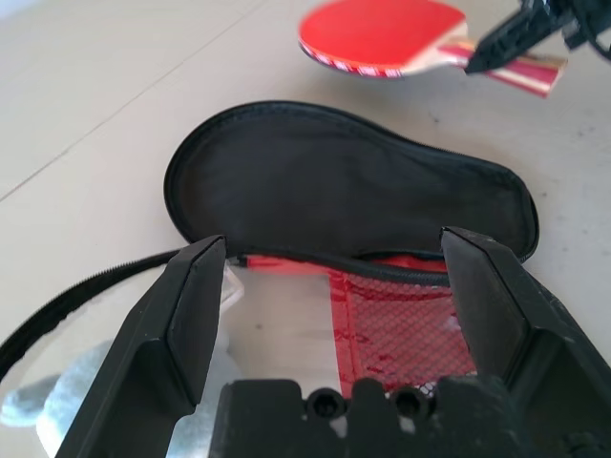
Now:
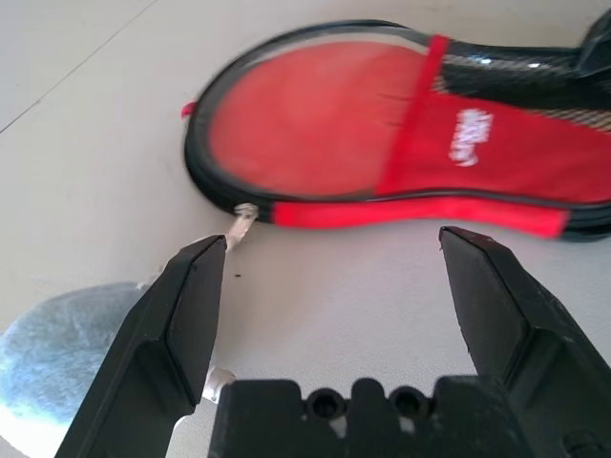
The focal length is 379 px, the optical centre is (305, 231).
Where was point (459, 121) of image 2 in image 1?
moved
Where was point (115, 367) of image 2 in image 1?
on the gripper
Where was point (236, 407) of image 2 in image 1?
on the gripper
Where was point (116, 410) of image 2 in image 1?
on the gripper
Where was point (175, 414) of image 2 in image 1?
on the gripper
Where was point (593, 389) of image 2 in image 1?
on the gripper
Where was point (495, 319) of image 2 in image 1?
on the gripper
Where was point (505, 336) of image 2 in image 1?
on the gripper
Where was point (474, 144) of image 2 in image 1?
moved
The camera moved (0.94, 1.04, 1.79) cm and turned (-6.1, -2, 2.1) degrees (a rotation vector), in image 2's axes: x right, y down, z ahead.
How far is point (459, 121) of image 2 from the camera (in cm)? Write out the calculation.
Match in image 1: it moved, so can't triangulate
Depth ≈ 22.8 cm
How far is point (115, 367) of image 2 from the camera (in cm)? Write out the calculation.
Match in image 1: it moves with the camera, so can't triangulate
Depth ≈ 7.0 cm
